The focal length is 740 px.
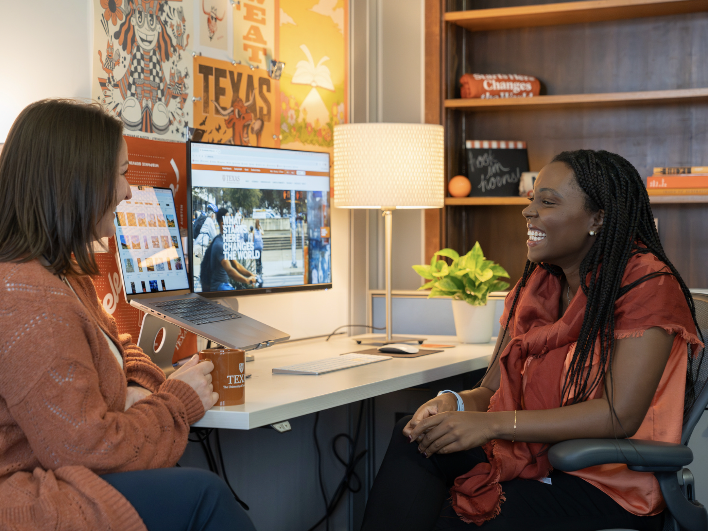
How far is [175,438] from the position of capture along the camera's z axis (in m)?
1.21

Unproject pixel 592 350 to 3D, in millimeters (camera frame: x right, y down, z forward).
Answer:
(466, 167, 1449)

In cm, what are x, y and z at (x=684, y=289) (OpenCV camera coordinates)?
(66, 5, 148)

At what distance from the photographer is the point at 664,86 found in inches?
111

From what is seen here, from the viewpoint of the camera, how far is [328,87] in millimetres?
2640

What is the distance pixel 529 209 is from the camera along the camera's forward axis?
163cm

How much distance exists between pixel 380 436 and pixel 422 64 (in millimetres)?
1396

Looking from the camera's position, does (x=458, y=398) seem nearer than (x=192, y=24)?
Yes

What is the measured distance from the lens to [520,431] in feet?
4.59

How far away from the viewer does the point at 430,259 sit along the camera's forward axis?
2.80 metres

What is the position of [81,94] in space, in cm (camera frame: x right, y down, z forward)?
(-65, -41, 177)

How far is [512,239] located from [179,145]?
1.52 m

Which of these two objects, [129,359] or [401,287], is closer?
[129,359]

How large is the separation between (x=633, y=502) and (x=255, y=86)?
1602 millimetres

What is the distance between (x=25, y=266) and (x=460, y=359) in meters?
1.22

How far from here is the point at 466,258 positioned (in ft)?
7.68

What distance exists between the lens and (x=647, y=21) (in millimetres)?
2820

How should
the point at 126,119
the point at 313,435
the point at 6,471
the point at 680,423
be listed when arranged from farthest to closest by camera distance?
the point at 313,435 > the point at 126,119 > the point at 680,423 > the point at 6,471

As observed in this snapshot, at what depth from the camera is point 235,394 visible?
137 cm

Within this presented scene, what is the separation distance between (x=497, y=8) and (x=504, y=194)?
2.25 ft

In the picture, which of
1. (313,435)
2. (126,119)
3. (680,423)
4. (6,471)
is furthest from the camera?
(313,435)

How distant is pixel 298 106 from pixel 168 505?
166 centimetres

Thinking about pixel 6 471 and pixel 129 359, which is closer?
pixel 6 471
